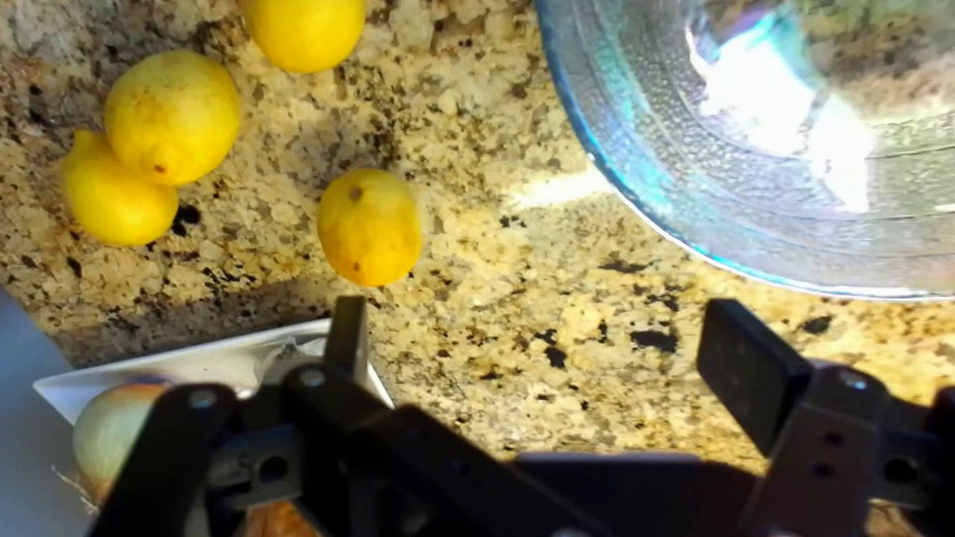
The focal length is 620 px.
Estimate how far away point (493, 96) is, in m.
0.321
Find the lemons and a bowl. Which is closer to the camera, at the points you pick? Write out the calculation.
Lemons: at (370, 226), depth ≈ 31.8 cm
Bowl: at (636, 133), depth ≈ 24.1 cm
Comparison: 24.1 < 31.8
Closer to the camera: bowl
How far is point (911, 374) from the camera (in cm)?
39.3
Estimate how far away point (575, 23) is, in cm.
21.3
